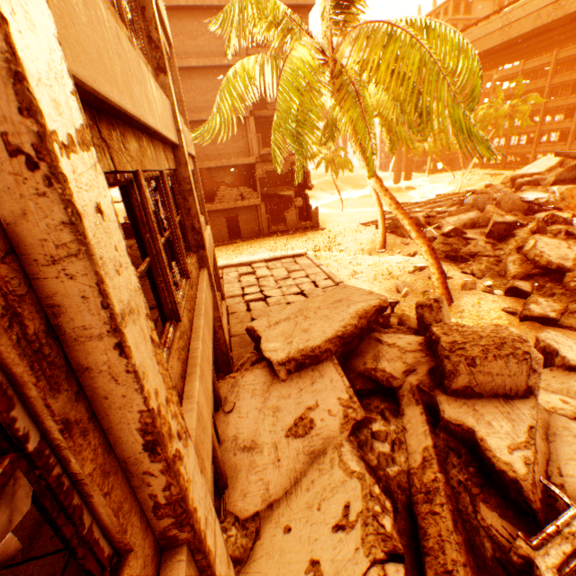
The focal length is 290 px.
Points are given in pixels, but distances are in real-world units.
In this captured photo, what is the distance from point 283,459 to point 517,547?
2.83 meters

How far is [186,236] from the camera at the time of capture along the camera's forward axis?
5.52 m

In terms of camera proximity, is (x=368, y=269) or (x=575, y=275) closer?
(x=575, y=275)

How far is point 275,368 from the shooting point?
5.55m

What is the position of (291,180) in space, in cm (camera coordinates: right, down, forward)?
(34, -1172, 3139)

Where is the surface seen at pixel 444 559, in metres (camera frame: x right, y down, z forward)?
(1.59, 2.77, 2.94)

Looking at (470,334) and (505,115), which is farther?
(505,115)

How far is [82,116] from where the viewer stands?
1100 mm

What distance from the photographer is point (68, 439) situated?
3.28ft

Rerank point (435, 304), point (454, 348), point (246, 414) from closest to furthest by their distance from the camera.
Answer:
point (454, 348) < point (246, 414) < point (435, 304)

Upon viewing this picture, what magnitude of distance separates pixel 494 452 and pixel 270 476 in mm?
2981

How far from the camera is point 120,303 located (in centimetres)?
113

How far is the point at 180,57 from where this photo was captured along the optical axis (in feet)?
62.8

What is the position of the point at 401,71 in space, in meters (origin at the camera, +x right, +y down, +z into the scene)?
(2.67, -5.07, 6.75)

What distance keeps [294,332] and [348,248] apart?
49.1 ft

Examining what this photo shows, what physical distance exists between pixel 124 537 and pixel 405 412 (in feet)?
14.0

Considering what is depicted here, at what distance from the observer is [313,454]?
4.34 m

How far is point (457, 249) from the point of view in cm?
1425

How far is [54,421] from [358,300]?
19.3ft

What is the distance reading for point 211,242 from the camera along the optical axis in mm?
9953

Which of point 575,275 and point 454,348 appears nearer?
point 454,348

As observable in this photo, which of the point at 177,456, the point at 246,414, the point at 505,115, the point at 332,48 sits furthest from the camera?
the point at 505,115

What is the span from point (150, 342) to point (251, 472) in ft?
13.0
